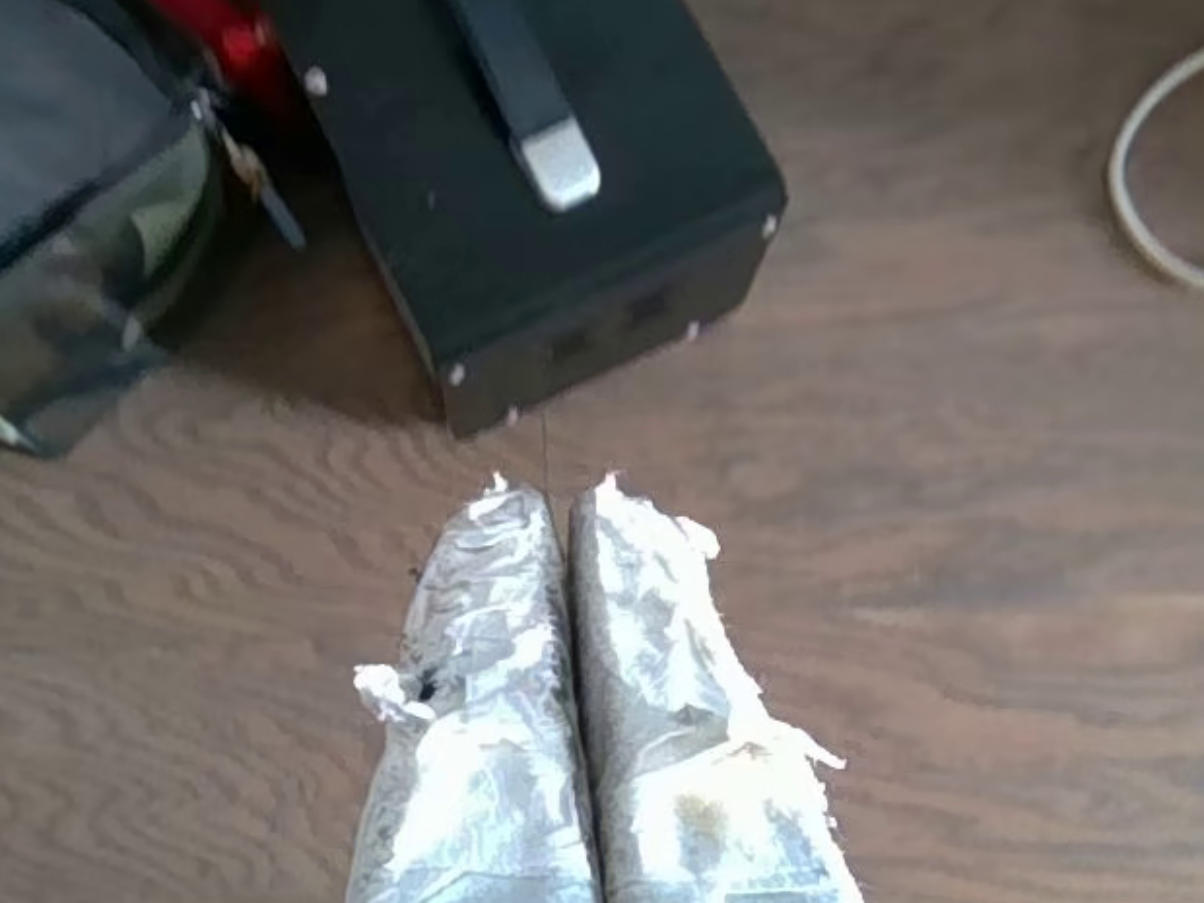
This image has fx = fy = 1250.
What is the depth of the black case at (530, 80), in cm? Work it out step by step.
Physical size ~ 16.3 cm
Edges: (340, 170), (687, 8)
Size in pixels = sqrt((687 - 340)**2 + (170 - 8)**2) = 383 px
Distance from the camera = focal length * physical size / size in pixels = 1250 * 16.3 / 383 = 53.2 cm
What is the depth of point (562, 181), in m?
0.519
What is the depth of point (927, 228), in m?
0.657
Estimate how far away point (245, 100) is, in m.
0.579
